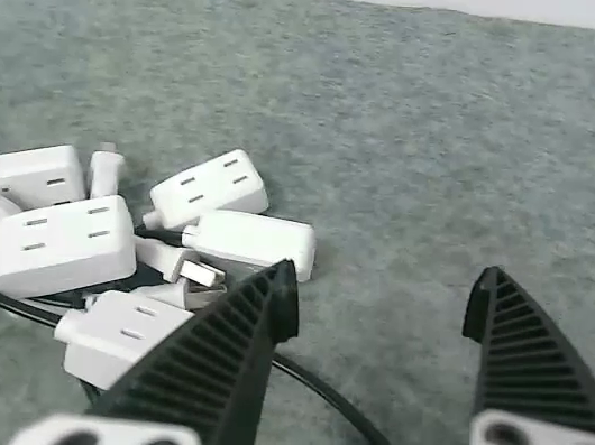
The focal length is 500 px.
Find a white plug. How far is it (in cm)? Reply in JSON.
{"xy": [227, 182], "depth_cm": 22.6}
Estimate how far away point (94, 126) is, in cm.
27.7
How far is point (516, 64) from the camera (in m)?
0.343
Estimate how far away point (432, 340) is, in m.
0.205
